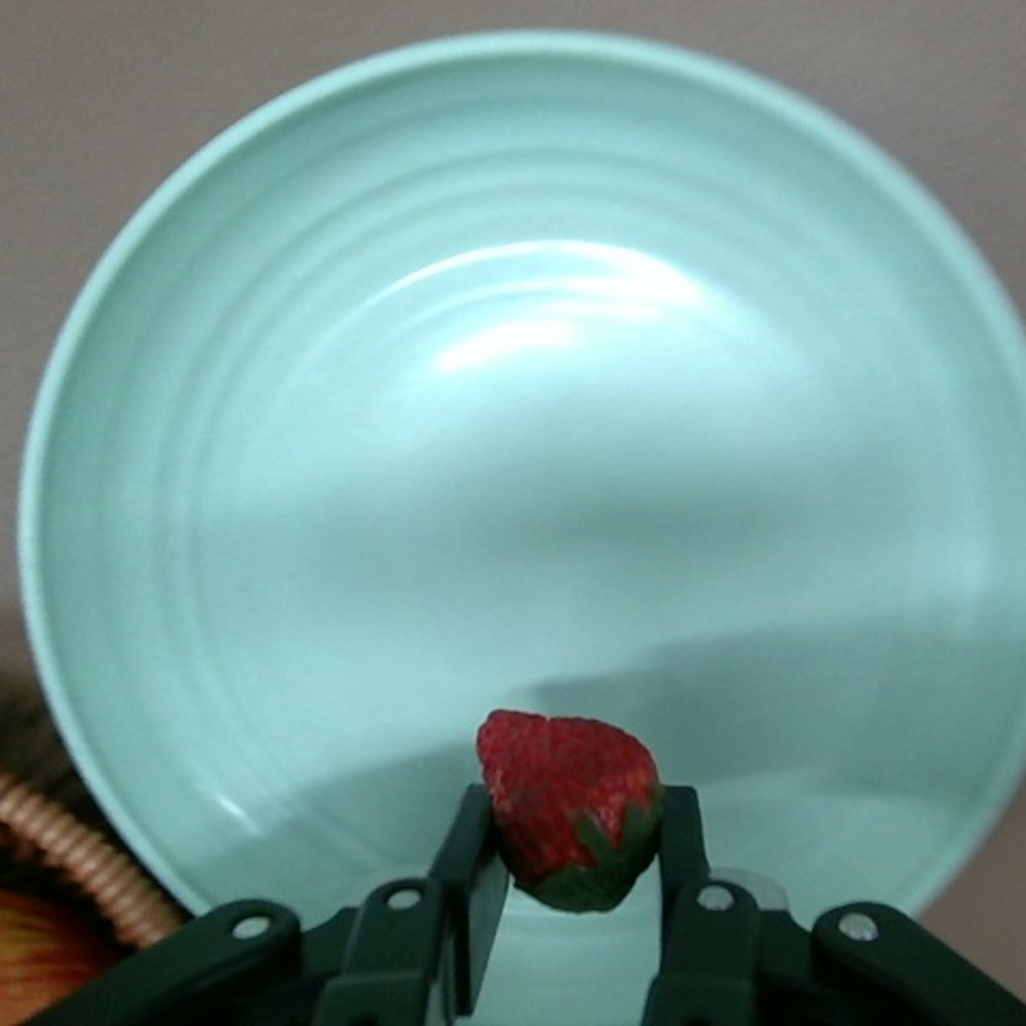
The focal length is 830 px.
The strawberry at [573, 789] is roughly 1.1 in across.
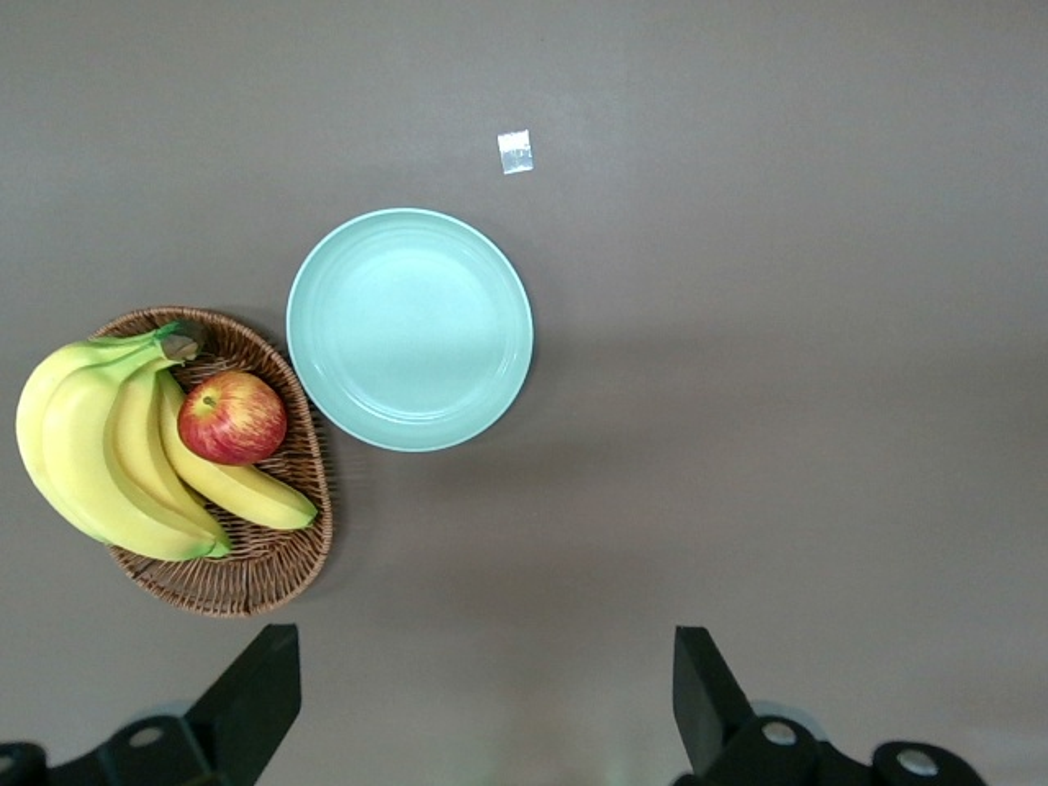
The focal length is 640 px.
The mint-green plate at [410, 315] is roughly 7.7 in across.
